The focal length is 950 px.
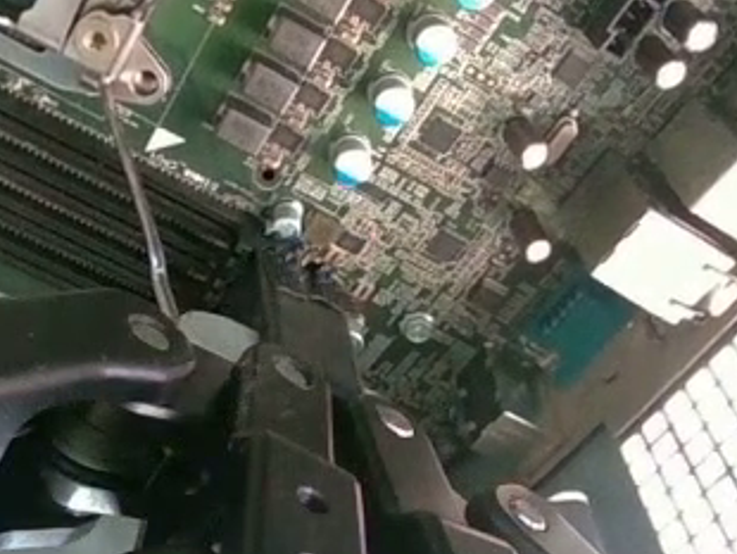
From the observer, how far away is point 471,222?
215 mm

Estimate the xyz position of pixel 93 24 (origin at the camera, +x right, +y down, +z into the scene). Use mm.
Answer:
(-52, -48, 179)

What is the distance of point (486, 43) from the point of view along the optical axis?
195 millimetres

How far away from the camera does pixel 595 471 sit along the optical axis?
0.203m

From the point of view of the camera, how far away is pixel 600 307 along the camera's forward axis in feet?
0.713

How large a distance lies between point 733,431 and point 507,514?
8.1cm

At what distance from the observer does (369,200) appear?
21.0 cm

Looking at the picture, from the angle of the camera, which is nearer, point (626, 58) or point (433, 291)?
point (626, 58)

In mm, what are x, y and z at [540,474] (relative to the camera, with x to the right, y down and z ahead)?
(38, 44, 216)

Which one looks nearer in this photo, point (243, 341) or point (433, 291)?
point (243, 341)

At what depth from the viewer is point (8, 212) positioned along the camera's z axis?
0.667ft

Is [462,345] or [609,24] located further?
[462,345]

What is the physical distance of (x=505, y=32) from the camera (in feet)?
0.637

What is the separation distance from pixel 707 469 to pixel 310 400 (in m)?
0.096

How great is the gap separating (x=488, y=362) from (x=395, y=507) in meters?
0.127

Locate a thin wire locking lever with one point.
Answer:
(143,212)

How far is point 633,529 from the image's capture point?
0.187 meters

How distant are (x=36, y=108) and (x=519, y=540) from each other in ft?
0.444
